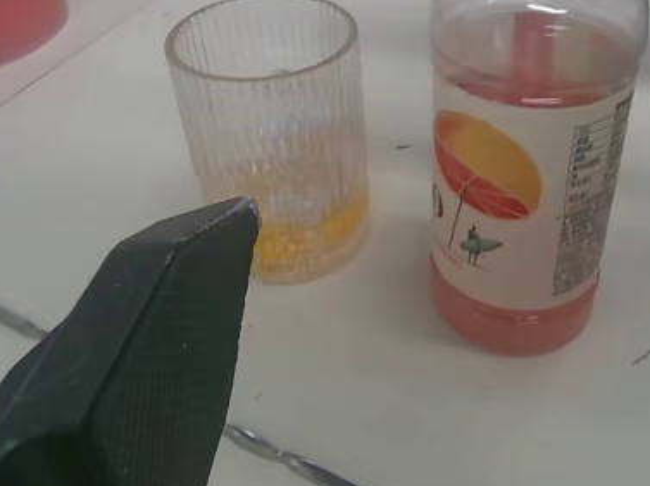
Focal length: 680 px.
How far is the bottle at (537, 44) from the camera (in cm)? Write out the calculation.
True size ≈ 5.7 cm
Edge pixels: (433, 44), (643, 44)
Apparent size = 643 − 433 = 210 px
Depth = focal length × true size / apparent size = 680 × 5.7 / 210 = 18.5 cm
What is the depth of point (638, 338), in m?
0.240
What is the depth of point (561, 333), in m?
0.234
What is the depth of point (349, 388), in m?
0.228
